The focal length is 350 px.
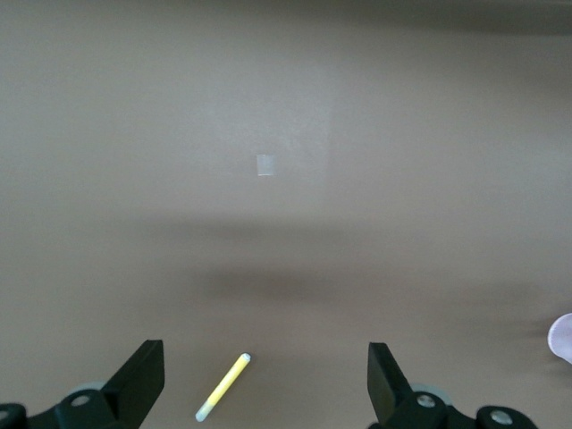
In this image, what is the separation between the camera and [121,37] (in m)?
0.471

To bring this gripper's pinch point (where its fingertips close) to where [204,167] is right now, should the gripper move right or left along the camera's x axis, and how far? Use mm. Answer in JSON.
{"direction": "left", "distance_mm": 113}

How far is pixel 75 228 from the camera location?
50.5 centimetres

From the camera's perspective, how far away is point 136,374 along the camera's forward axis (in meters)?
0.123

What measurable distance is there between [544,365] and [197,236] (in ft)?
2.032

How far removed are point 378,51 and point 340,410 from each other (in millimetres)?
569

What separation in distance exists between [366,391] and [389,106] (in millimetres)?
458

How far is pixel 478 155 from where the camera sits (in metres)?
0.526

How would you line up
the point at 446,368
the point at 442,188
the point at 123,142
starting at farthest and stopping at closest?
the point at 446,368, the point at 442,188, the point at 123,142

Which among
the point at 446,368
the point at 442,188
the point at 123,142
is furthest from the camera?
the point at 446,368

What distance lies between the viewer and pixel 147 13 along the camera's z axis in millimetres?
469

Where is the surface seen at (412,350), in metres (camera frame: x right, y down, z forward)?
(0.203, 0.218, 0.567)

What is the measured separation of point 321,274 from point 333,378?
0.179 m

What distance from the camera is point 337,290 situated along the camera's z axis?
1.782 ft

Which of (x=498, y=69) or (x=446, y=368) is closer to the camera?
(x=498, y=69)

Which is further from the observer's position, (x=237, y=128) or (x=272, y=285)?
(x=272, y=285)

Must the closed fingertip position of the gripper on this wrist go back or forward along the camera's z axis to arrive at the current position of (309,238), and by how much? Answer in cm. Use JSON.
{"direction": "forward", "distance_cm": 36.4}

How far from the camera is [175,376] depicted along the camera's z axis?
0.549 m

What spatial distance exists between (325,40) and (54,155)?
419mm

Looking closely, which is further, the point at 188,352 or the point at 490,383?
the point at 490,383

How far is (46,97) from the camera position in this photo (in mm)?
477

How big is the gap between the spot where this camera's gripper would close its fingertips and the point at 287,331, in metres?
0.401

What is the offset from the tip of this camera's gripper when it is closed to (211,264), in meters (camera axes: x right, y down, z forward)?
(-0.107, 0.007, 0.361)

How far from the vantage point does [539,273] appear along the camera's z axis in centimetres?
56.0

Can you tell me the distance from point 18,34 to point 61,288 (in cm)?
35.7

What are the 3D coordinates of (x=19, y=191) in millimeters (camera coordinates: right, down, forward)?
(-387, -38, 493)

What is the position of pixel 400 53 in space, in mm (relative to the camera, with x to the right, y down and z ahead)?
(162, -238, 496)
